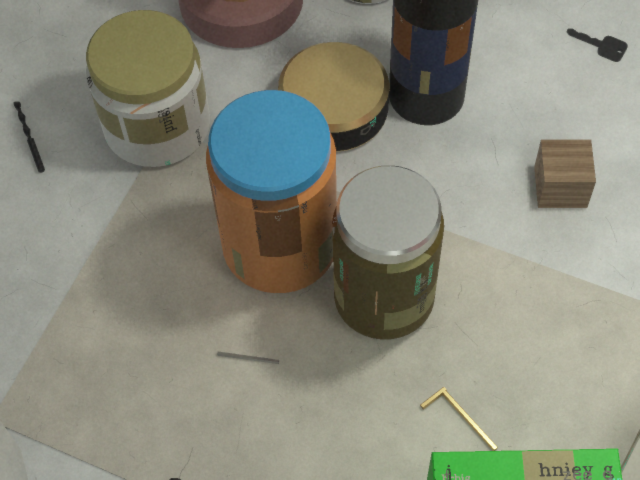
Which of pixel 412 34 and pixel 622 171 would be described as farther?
pixel 622 171

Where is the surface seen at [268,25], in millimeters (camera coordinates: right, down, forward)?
(-41, -171, 960)

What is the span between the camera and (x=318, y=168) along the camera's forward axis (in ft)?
2.475

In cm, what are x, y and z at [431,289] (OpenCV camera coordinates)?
(7.5, 3.3, 81.0)

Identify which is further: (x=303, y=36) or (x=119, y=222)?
(x=303, y=36)

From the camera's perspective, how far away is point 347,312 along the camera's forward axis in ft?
2.727

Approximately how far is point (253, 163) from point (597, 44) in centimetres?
35.8

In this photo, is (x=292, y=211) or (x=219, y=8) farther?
(x=219, y=8)

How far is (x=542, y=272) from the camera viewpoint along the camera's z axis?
34.32 inches

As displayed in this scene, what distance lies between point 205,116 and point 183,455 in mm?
261

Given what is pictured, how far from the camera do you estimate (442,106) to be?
91.9 centimetres

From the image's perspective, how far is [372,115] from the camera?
2.969 ft

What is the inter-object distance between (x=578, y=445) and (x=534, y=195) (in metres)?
0.197

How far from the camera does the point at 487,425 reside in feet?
2.676

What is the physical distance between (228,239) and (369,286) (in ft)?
0.360

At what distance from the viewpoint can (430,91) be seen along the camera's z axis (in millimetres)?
900

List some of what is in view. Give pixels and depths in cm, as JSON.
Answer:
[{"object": "key", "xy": [604, 45], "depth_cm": 96.9}]

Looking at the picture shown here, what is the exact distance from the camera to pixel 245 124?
770 mm
